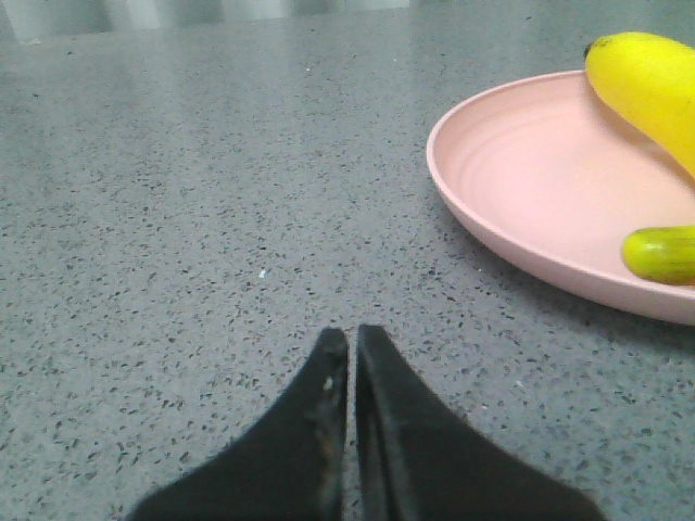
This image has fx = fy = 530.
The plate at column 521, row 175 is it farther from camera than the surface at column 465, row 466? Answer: yes
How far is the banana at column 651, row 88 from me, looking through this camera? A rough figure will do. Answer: ~25 cm
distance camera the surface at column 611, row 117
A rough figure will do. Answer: ~29 cm
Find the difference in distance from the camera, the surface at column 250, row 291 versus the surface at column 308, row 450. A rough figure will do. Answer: ~15 cm
